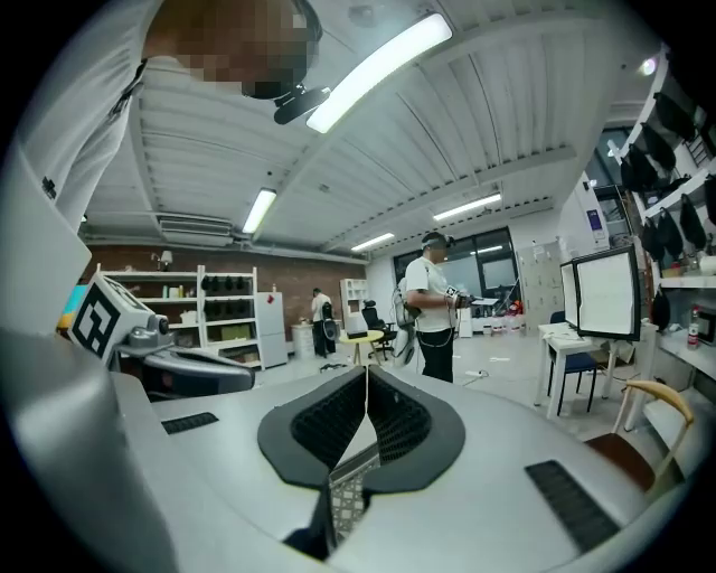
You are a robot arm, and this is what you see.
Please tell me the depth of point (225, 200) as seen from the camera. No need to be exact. 81 in
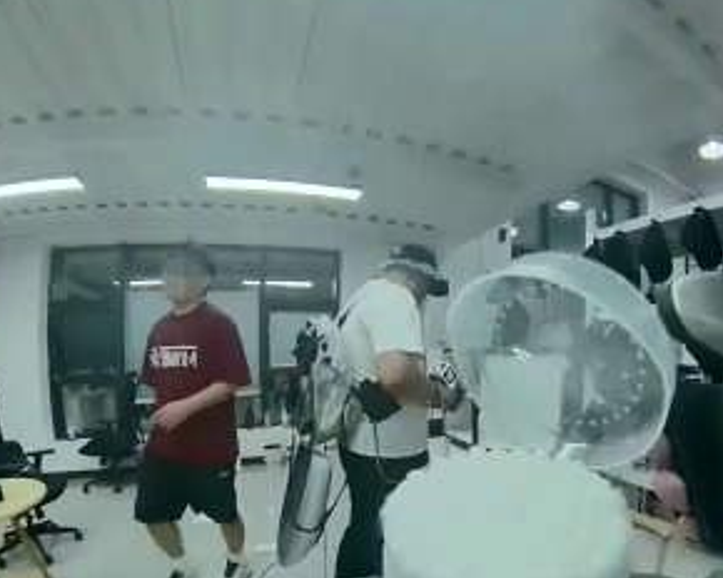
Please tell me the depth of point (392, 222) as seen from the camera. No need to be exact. 194 in
